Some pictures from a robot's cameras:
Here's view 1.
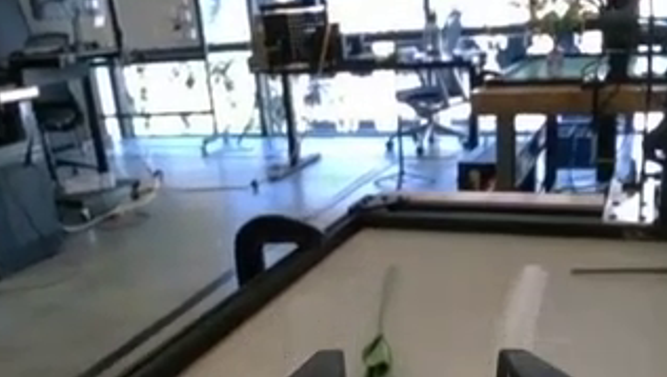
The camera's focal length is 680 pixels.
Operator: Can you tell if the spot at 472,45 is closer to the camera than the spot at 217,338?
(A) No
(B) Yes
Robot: (A)
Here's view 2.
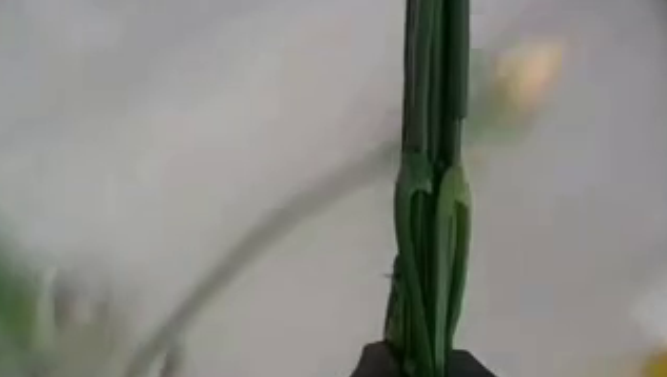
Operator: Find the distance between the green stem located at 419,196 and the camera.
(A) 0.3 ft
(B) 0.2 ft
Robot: (A)
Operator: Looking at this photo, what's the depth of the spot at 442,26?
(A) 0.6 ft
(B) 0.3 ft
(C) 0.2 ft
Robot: (B)
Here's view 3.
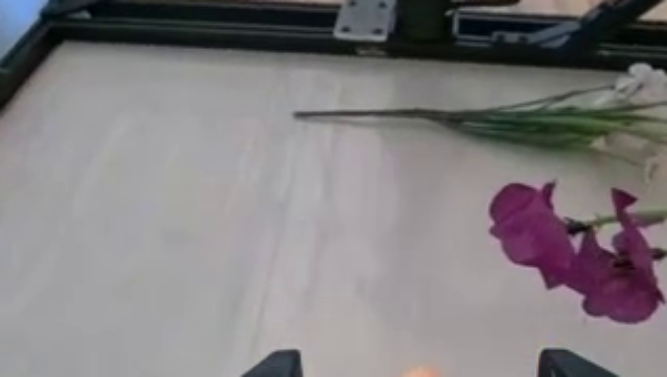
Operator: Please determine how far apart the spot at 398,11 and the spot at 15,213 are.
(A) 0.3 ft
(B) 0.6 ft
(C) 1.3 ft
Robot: (C)
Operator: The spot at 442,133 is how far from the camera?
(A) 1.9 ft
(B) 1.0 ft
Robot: (A)
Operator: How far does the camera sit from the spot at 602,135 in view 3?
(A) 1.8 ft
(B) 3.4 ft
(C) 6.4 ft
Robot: (A)
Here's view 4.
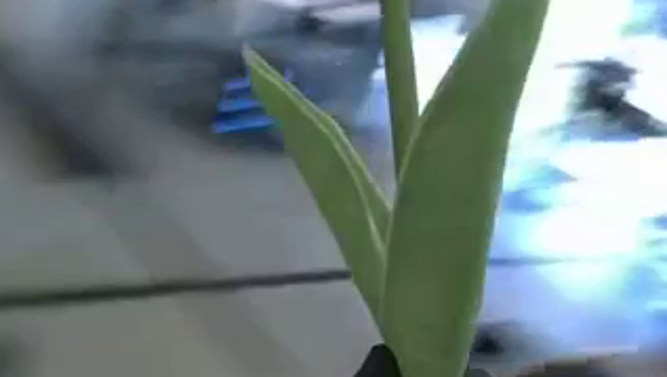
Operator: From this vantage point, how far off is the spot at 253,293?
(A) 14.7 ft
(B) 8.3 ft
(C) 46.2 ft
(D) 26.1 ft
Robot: (B)
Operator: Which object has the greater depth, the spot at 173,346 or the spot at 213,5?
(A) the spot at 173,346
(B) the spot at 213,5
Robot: (B)
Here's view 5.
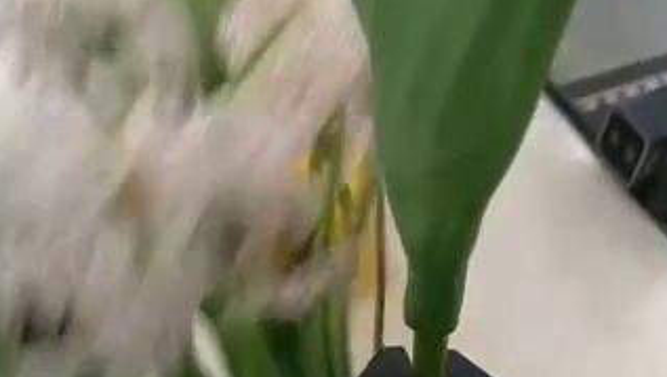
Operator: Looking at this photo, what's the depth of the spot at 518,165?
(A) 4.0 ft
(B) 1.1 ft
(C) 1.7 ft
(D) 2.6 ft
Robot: (C)
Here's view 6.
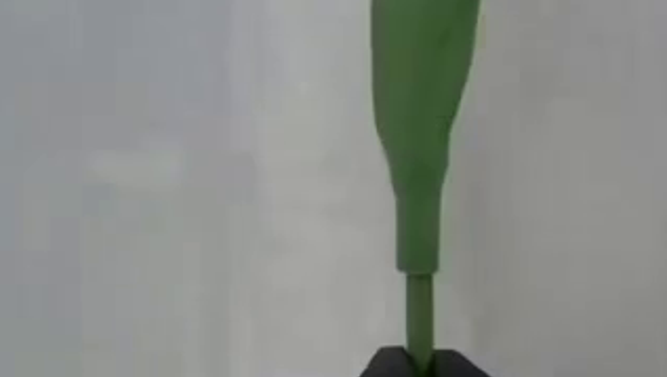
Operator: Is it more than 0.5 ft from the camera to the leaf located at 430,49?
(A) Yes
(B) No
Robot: (B)
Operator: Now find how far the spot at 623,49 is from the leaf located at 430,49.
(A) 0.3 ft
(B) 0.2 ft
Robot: (A)
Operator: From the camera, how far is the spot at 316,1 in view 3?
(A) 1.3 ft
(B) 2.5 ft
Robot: (B)
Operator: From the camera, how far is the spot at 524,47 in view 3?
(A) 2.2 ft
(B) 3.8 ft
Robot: (A)
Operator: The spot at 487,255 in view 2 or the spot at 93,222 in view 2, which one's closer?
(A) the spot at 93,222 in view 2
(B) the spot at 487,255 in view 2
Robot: (A)
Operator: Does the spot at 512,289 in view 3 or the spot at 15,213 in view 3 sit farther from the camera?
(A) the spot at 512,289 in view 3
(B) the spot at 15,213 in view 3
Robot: (B)
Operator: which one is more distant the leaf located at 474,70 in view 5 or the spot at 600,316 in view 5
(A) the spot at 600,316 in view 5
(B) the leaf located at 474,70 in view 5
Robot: (A)
